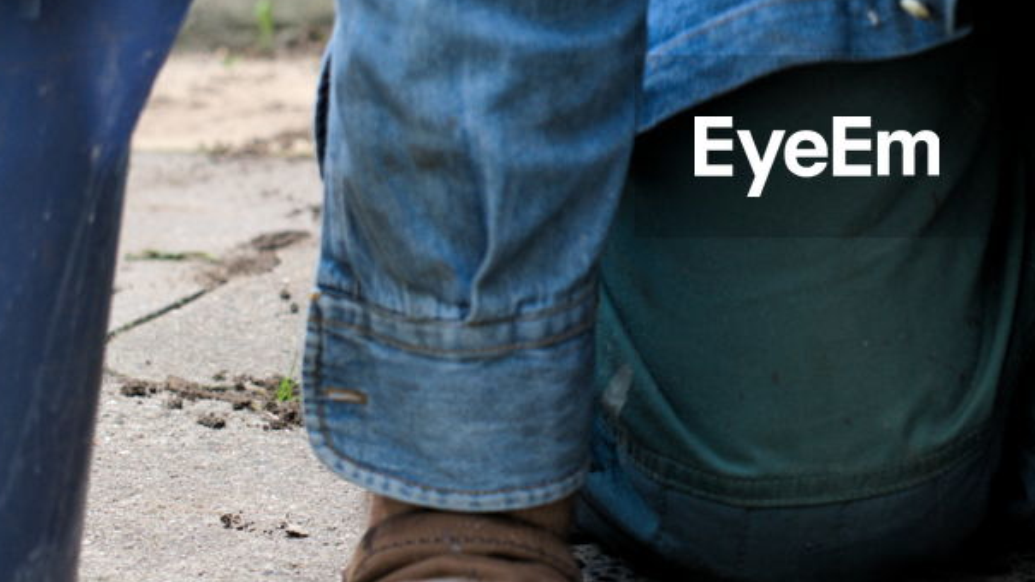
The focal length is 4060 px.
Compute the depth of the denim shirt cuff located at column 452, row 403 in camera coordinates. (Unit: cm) 143
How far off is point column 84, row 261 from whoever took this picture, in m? 1.40
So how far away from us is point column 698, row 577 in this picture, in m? 1.61
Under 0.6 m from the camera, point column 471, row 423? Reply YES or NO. NO
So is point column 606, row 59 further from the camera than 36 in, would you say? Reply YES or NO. YES
